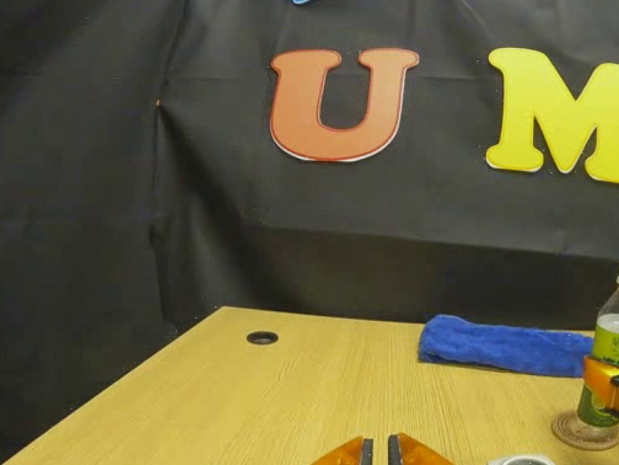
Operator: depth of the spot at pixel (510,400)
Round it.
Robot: The spot at pixel (510,400) sits about 0.41 metres away.
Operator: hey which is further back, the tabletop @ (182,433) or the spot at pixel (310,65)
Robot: Farther: the spot at pixel (310,65)
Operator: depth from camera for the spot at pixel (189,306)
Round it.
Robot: It's 0.87 metres away.
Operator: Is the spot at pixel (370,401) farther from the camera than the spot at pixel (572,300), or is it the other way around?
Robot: That would be the spot at pixel (572,300).
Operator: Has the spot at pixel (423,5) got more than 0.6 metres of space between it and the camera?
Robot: Yep
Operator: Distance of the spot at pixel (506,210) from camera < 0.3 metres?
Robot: Nope
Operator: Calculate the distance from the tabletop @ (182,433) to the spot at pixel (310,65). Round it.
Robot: Roughly 0.81 metres in a straight line.
